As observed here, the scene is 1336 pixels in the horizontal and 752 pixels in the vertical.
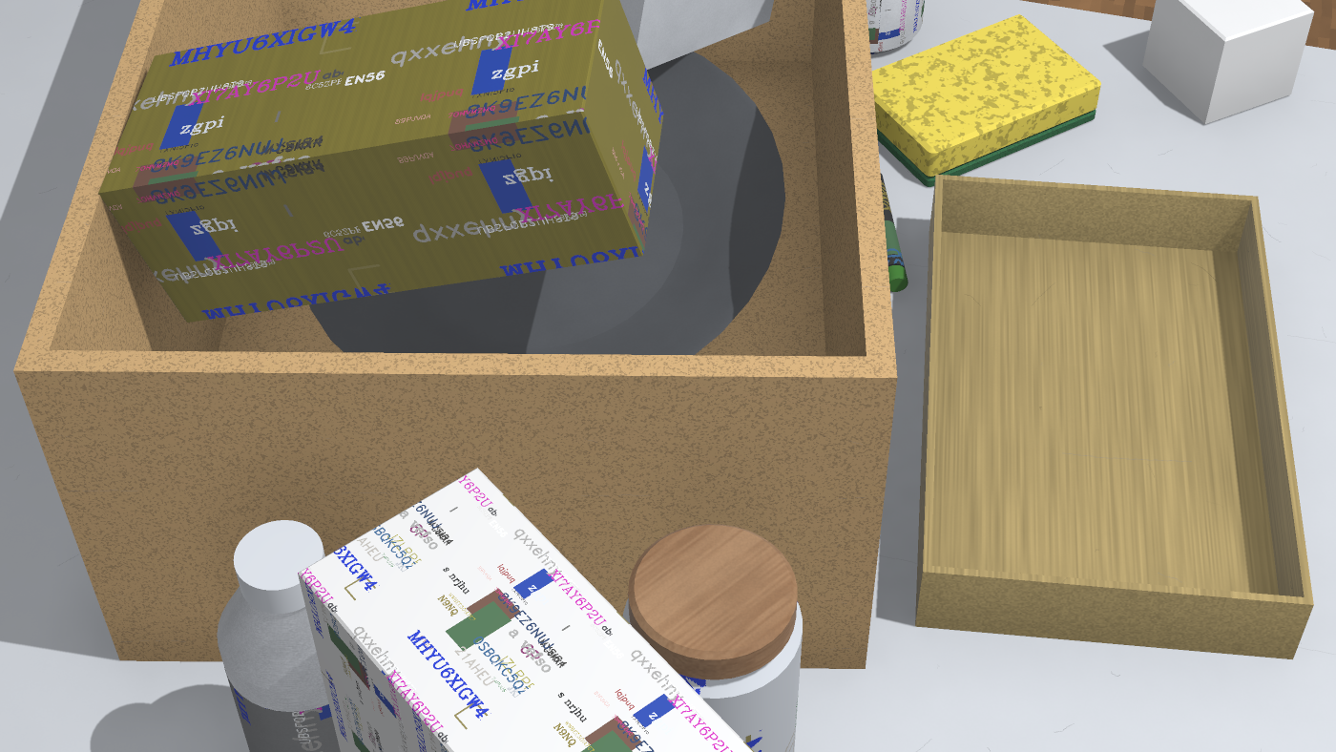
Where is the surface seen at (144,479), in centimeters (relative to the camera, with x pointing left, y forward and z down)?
(18.9, 70.6, 3.7)

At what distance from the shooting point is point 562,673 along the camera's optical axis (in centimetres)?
53.6

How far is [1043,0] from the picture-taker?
227.5 cm

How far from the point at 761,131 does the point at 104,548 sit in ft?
1.084

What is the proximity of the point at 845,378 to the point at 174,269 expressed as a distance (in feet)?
0.888

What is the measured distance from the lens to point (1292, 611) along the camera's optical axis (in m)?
0.762

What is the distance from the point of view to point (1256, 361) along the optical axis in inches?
34.66

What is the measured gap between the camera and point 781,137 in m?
1.005

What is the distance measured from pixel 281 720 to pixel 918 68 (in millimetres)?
503

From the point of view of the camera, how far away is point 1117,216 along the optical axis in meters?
0.935

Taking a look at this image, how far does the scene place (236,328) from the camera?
914 millimetres

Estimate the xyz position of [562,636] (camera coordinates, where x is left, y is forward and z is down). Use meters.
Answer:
(0.029, 0.545, 0.072)

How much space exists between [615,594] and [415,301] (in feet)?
0.586

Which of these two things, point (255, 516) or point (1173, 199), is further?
point (1173, 199)

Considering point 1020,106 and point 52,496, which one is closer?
point 52,496

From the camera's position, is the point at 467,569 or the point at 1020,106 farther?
the point at 1020,106

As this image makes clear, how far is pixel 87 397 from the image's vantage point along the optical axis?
26.56 inches
